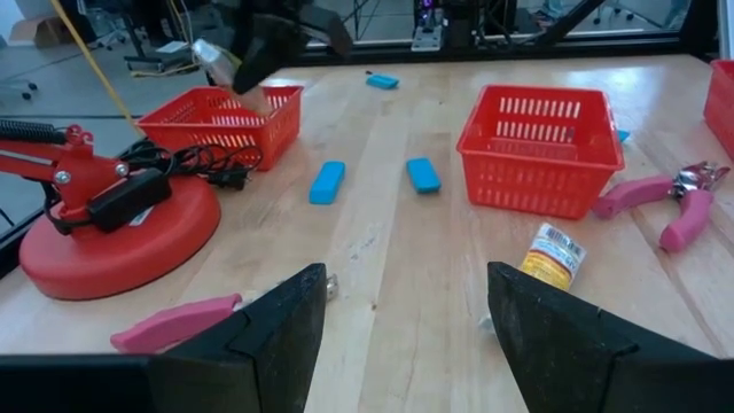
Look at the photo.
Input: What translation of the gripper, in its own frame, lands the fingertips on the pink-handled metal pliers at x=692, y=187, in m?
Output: 0.245 m right, 0.027 m down and 0.185 m forward.
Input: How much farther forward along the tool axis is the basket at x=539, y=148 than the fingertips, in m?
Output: 0.286 m.
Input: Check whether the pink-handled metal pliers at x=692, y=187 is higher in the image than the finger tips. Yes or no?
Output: Yes.
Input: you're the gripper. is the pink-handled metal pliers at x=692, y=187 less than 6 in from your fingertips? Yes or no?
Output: No.
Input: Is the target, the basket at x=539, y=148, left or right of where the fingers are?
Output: Right.
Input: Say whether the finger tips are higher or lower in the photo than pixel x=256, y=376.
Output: Higher.
